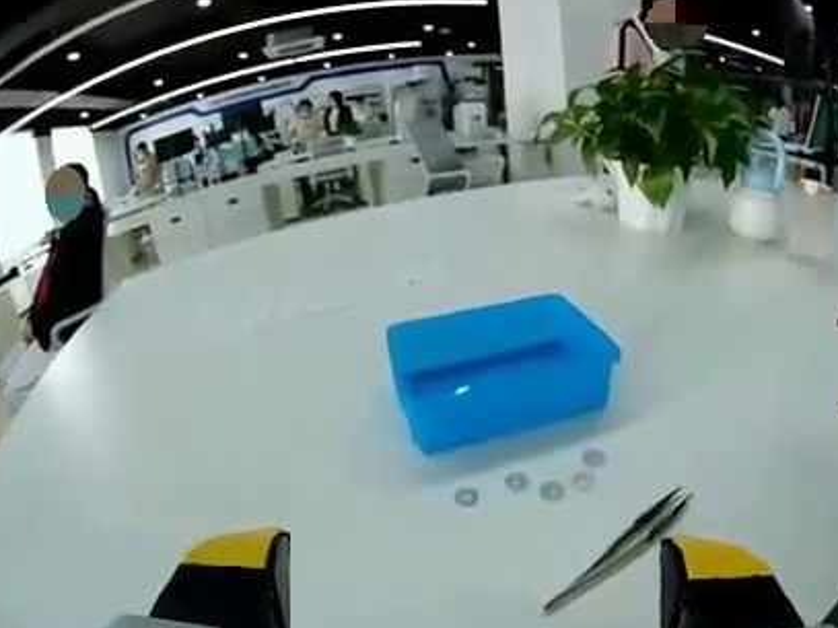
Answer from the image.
Length of the blue rectangular plastic container at [489, 369], in cm? Reply in plain English.

It's 18.9 cm long.

How far into the scene is the white pot at [641, 215], counting from the camera, in cm? Reply in plain English.

It's roughly 75.9 cm from the lens.

Depth estimate for the potted plant at [653, 122], please. Measure in cm. Reply in plain English.

57.6 cm or so.

Give an estimate of the distance between the blue rectangular plastic container at [489, 369] and the potted plant at [653, 122]. Measure in cm. Reply in plain English.

My estimate is 47.1 cm.

